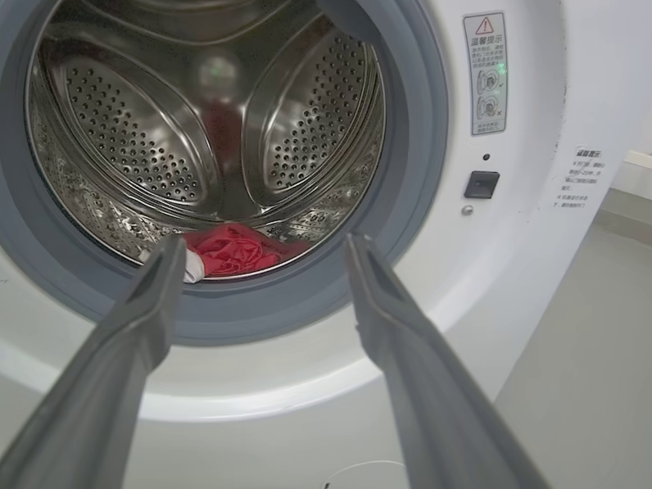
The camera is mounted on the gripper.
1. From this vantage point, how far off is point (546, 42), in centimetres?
26.6 centimetres.
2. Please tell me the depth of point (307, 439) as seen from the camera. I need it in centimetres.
That's 44.0 centimetres.
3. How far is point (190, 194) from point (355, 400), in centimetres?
The distance is about 45.6 centimetres.
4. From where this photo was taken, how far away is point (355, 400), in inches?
Roughly 16.3 inches.
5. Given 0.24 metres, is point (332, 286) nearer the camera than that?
Nope.
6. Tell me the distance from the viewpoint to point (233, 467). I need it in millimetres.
The camera is 447 millimetres from point (233, 467).
